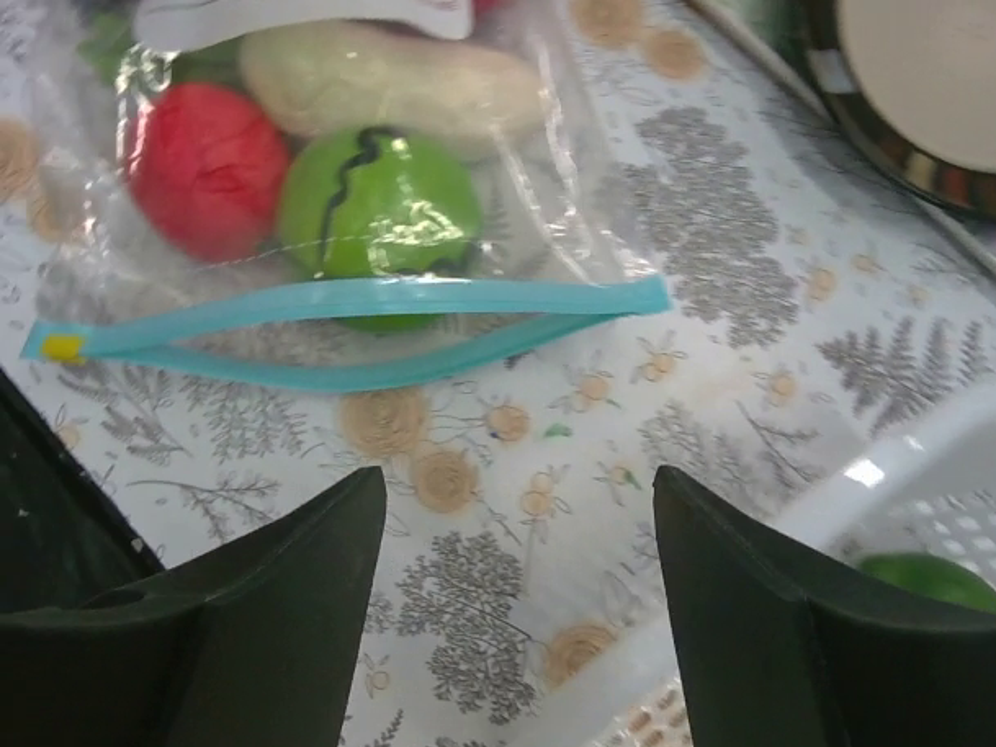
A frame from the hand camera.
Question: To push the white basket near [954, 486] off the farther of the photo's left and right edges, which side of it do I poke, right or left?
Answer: right

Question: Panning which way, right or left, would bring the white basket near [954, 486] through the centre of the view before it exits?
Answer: right

